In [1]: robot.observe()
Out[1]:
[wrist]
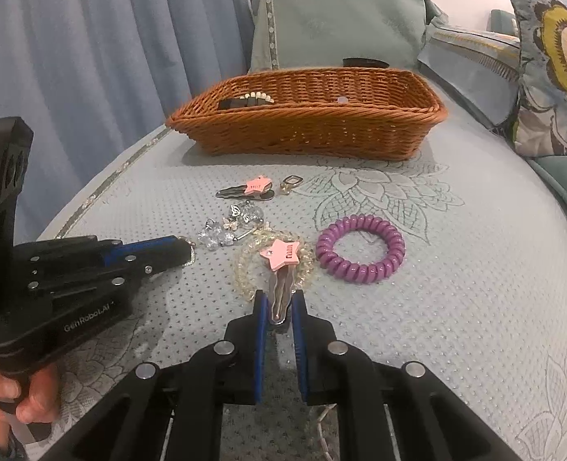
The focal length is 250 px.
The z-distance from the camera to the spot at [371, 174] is 214 mm.
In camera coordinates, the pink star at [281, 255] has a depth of 146 mm.
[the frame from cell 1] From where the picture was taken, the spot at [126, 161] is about 369 mm away.
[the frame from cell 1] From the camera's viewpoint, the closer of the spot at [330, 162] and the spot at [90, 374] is the spot at [90, 374].
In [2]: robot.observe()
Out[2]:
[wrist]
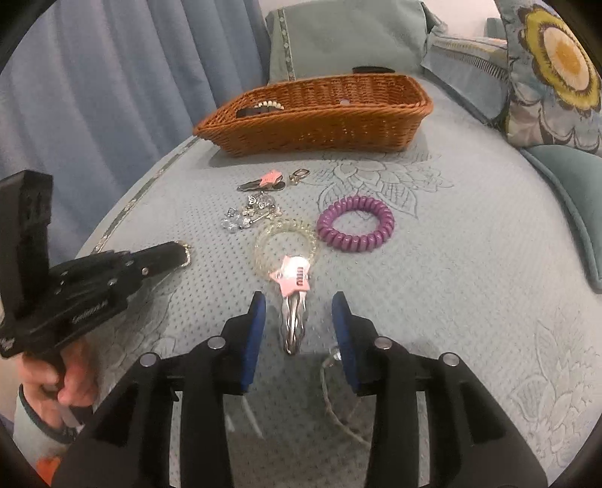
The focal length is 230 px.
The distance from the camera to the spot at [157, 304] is 159 mm.
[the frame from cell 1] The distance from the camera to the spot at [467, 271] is 131 mm.
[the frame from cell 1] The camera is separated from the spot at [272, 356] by 116 mm.
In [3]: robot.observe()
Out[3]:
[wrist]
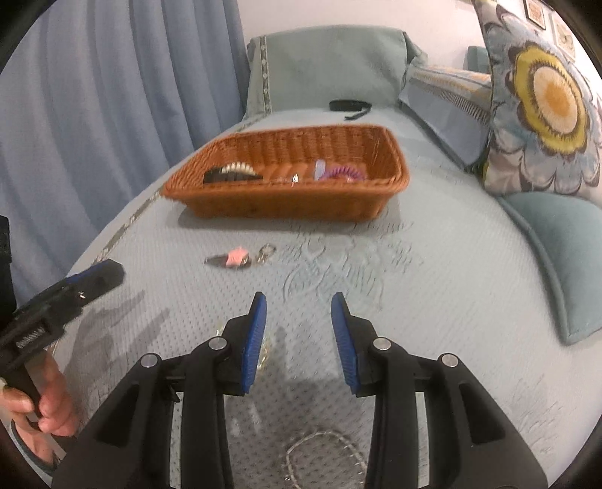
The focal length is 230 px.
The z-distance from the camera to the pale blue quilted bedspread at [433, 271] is 190 mm.
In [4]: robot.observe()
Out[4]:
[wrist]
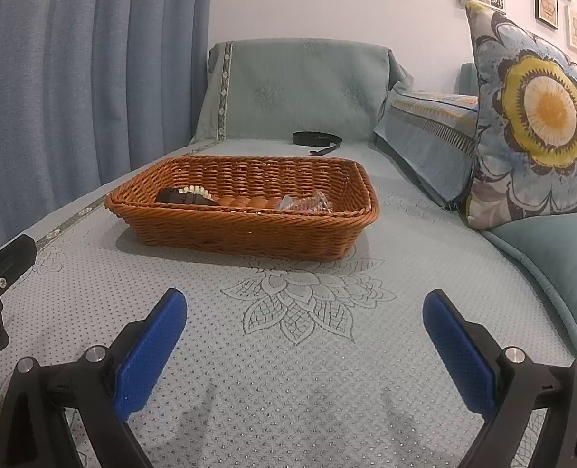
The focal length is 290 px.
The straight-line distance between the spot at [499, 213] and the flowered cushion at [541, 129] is 145 mm.
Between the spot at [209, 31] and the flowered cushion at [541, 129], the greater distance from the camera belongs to the spot at [209, 31].
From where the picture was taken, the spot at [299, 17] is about 1085 mm away.
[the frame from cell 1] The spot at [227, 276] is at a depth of 156 mm.
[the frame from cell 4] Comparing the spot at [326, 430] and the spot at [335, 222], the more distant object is the spot at [335, 222].
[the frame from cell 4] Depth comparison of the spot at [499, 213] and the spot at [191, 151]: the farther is the spot at [191, 151].
